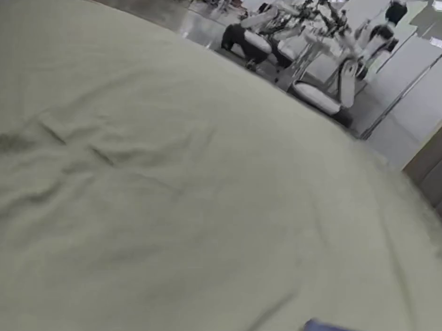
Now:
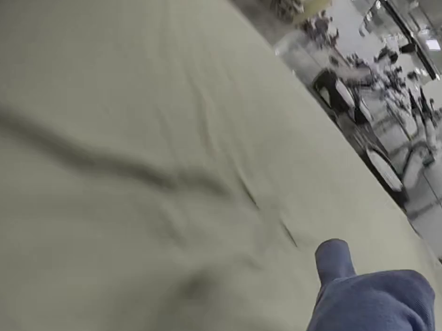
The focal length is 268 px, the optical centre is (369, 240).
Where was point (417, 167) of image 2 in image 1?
[351, 83]
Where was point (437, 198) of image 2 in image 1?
[384, 110]
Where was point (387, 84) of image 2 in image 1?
[300, 17]
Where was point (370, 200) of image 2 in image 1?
[272, 111]
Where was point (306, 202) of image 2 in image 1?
[147, 122]
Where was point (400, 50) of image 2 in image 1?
out of view
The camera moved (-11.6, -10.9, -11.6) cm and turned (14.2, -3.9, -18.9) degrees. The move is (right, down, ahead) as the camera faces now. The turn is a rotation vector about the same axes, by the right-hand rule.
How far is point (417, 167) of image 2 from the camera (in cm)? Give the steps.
In image 1: (351, 83)
Lens distortion: too large to triangulate
Depth by eye ~ 278.1 cm
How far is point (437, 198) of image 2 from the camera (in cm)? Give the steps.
In image 1: (384, 110)
Lens distortion: too large to triangulate
Depth by eye ~ 381.9 cm
